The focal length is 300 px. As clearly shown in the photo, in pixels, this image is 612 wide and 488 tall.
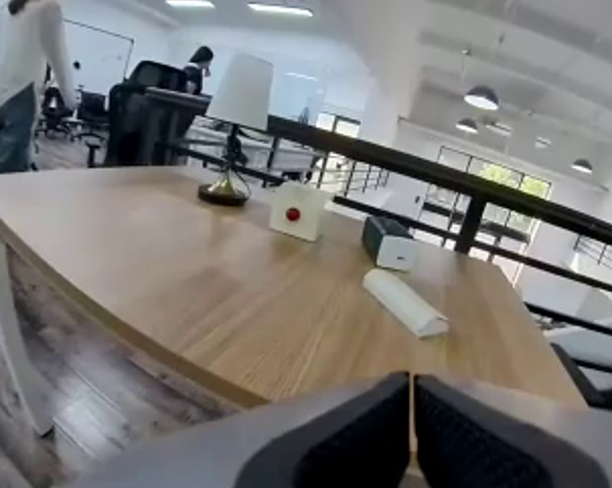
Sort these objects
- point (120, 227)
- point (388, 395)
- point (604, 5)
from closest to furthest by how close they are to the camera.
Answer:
1. point (388, 395)
2. point (120, 227)
3. point (604, 5)

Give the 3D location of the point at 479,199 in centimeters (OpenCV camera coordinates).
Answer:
(59.4, -15.5, 93.6)

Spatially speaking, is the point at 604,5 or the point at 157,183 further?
the point at 604,5

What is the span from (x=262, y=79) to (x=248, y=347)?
0.679m

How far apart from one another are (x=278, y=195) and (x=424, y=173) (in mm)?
553

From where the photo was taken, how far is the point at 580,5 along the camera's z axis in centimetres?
205.2

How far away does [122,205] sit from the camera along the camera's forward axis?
0.651m

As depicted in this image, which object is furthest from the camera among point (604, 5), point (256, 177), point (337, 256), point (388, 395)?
point (604, 5)

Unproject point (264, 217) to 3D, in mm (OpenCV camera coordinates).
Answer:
(-107, -67, 808)

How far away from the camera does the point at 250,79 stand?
74.2cm

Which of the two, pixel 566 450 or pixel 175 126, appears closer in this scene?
pixel 566 450

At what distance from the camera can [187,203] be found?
77.2 centimetres

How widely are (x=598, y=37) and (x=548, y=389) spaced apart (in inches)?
195.48

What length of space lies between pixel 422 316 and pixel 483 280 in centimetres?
40.6

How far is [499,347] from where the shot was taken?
408 mm

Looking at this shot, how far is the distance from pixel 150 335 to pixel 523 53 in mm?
5552

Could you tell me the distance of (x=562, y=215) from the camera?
2.583 feet

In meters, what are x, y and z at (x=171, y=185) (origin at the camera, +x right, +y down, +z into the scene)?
(-0.393, -0.163, 0.892)

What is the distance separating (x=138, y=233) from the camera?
0.549 meters

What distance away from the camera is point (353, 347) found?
0.373m

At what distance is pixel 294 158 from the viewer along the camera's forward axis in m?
3.163

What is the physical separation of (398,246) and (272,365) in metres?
0.405

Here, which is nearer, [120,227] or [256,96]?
[120,227]
